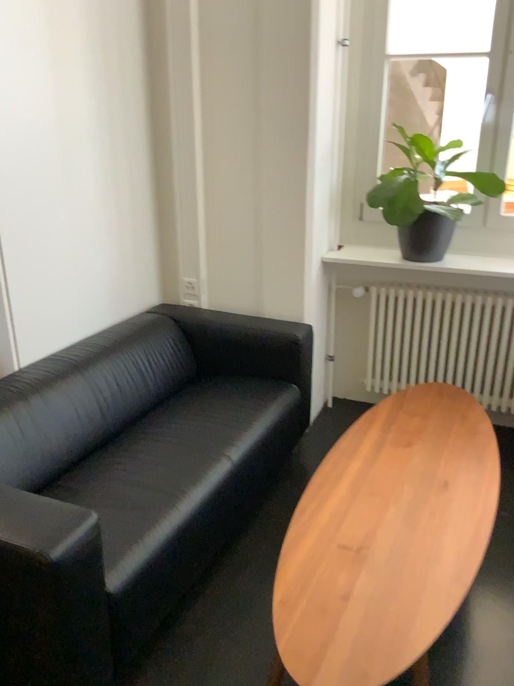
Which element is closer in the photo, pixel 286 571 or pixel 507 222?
pixel 286 571

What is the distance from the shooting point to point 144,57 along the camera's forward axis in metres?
2.83

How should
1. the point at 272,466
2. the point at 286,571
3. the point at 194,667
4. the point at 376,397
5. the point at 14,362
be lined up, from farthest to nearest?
the point at 376,397 → the point at 272,466 → the point at 14,362 → the point at 194,667 → the point at 286,571

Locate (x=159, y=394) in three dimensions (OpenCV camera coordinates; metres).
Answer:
(-0.44, 0.23, 2.78)

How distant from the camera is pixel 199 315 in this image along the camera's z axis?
2.95 meters

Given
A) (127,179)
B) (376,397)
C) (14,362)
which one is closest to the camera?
(14,362)

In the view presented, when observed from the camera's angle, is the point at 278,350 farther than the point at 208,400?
Yes

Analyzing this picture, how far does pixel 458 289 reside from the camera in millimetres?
3026

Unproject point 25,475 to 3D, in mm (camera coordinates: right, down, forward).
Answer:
(-769, 441, 2056)

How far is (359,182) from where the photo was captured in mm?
3294

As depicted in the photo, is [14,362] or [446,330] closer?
[14,362]

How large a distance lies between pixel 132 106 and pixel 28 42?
69cm

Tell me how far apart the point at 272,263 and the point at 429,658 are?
5.94ft

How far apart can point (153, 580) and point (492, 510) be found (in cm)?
110

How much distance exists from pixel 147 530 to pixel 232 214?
5.56 feet

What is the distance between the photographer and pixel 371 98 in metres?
3.15

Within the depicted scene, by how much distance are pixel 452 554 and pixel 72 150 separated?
207 cm

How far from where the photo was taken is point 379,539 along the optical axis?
179 cm

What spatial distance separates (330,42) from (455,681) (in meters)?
2.59

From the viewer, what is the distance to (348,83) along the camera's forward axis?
3.08m

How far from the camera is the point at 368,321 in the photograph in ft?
11.0

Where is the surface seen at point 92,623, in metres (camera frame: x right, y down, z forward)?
(-0.42, 0.71, 1.57)

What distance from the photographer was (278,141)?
2786mm
